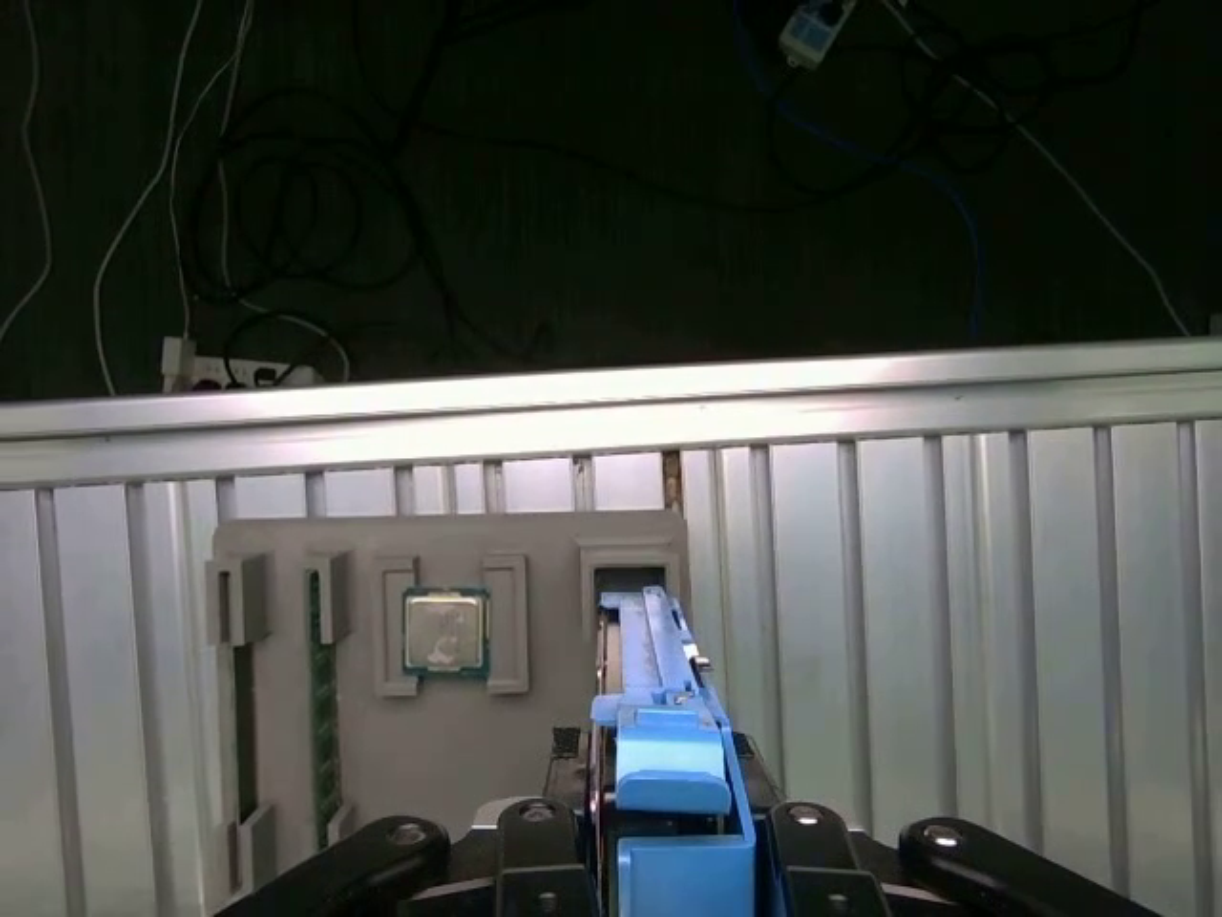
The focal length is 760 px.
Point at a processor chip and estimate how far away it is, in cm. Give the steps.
Position in the image: (443, 619)
Endpoints: (445, 589), (445, 673)
Span in pixels = 673 - 589 = 84 px
Real span ~ 3.6 cm
Depth = focal length * real span / span in pixels = 760 * 3.6 / 84 = 32.6 cm
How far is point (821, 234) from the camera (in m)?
1.18
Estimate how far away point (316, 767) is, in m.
0.31
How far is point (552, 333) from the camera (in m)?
1.16
